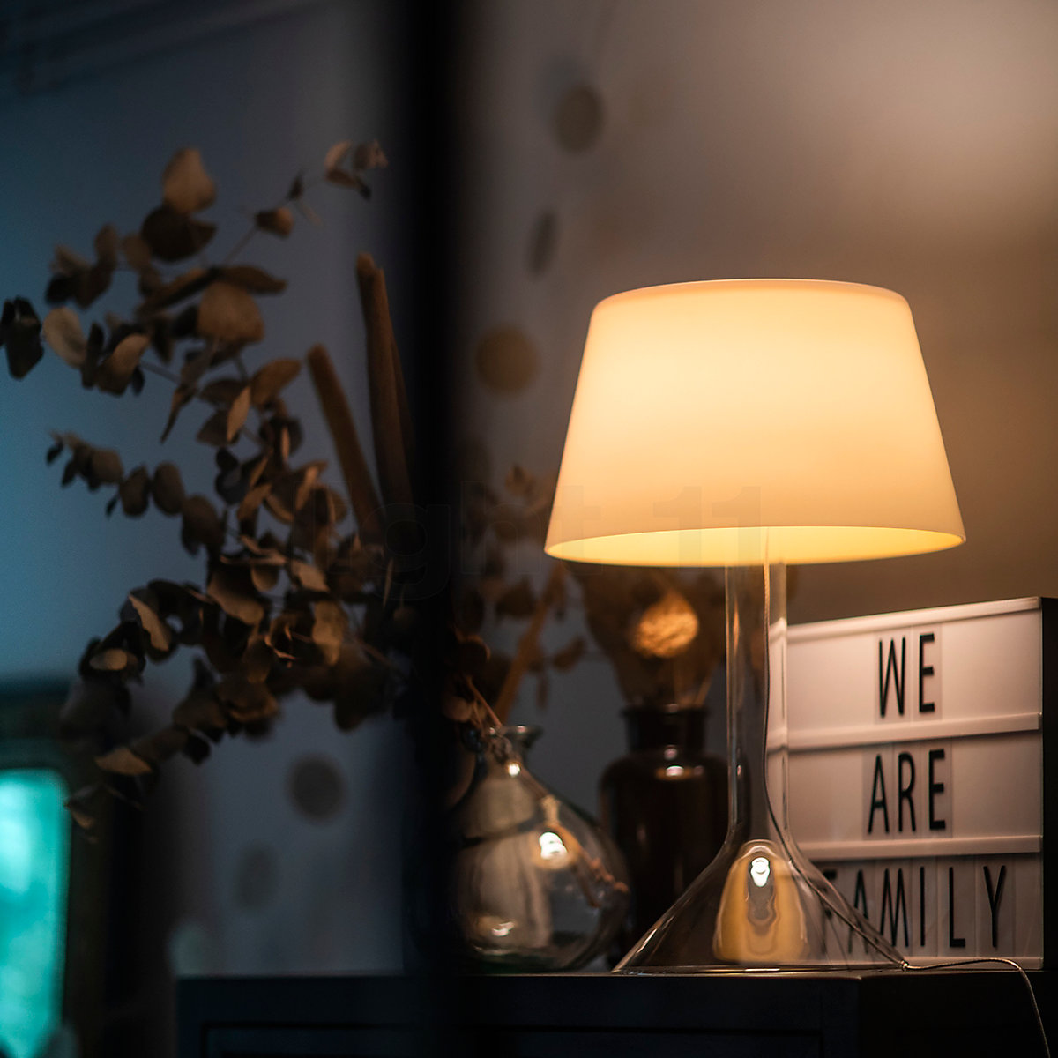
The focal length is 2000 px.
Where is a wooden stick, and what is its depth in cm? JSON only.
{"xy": [382, 385], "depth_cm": 139.9}
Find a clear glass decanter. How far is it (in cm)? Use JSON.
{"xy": [529, 868], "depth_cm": 133.1}
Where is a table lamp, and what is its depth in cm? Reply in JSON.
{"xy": [751, 502], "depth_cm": 118.1}
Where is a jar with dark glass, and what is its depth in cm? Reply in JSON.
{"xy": [662, 808], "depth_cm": 154.1}
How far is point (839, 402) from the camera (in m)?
1.206
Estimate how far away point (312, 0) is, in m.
1.695
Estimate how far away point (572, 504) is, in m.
1.262
